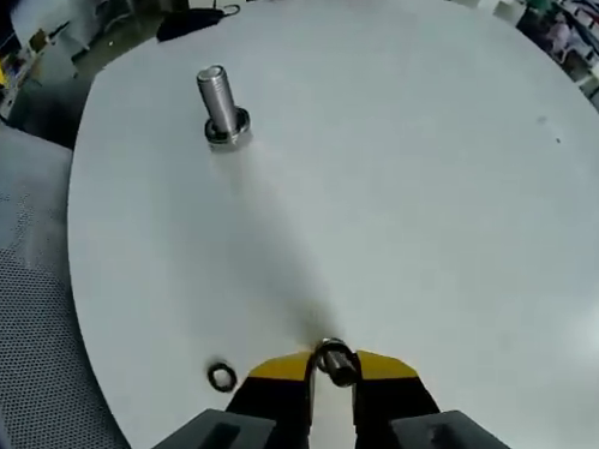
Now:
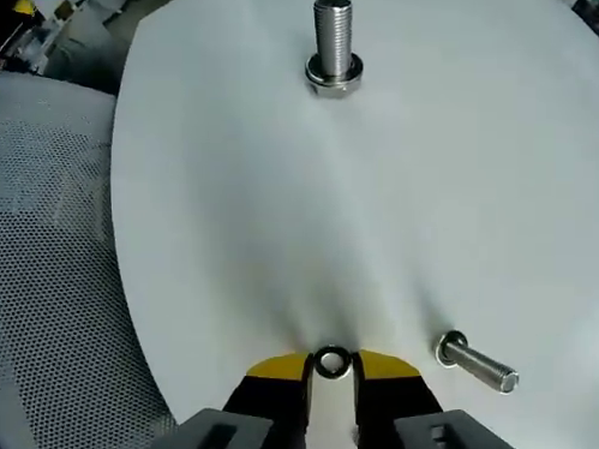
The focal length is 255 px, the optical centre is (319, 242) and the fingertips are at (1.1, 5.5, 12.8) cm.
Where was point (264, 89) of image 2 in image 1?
[178, 147]
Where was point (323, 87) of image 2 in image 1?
[219, 144]
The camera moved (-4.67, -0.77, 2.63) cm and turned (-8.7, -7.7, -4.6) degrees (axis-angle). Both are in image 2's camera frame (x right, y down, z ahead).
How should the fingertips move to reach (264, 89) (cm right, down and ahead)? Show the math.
Same point in image 1: (178, 147)
Lens distortion: too large to triangulate
Depth ~ 14.9 cm
Right of the camera ~ -3.8 cm
Down from the camera ~ -10.5 cm
Offset = (right, down, depth) - fingertips = (-3.8, -10.5, 14.9) - (1.1, 5.5, 12.8) = (-4.9, -16.0, 2.1) cm
Between the fingers? no
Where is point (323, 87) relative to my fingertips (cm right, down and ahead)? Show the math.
Same point in image 1: (219, 144)
Lens distortion: too large to triangulate
Depth ~ 13.6 cm
Right of the camera ~ 0.2 cm
Down from the camera ~ -9.6 cm
Offset = (right, down, depth) - fingertips = (0.2, -9.6, 13.6) - (1.1, 5.5, 12.8) = (-0.9, -15.1, 0.8) cm
Between the fingers? no
